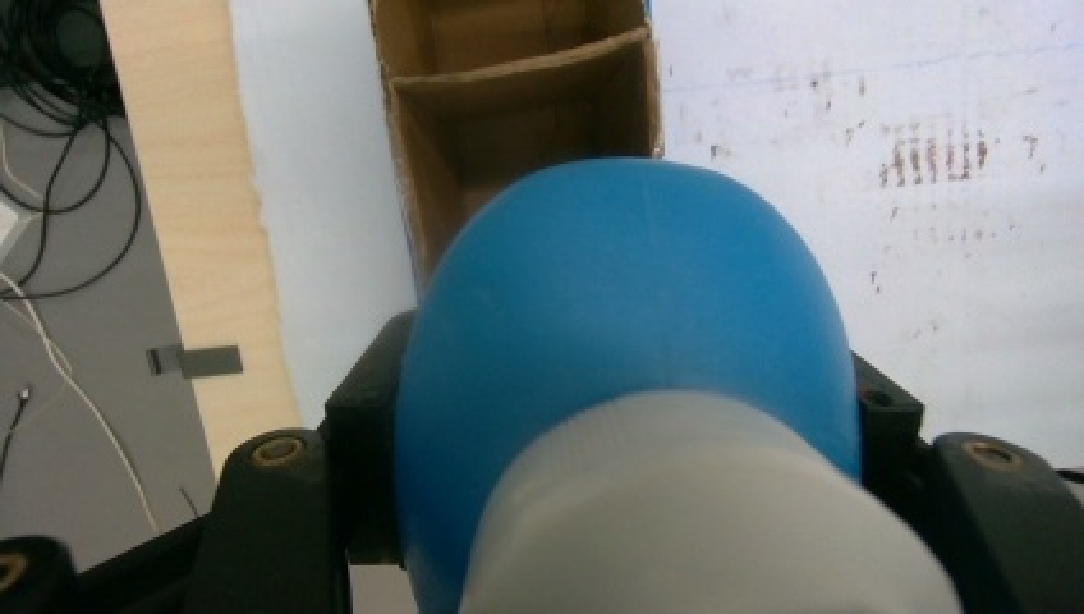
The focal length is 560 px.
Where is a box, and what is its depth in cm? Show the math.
Pixel: (520, 80)
Edges: (391, 144), (659, 104)
Apparent size = sqrt((659 - 391)**2 + (144 - 104)**2) = 271 px
Actual size ~ 10.2 cm
Distance from the camera = focal length * actual size / apparent size = 560 * 10.2 / 271 = 21.1 cm
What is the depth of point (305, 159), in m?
0.38
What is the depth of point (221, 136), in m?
0.38
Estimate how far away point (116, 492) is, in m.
1.15
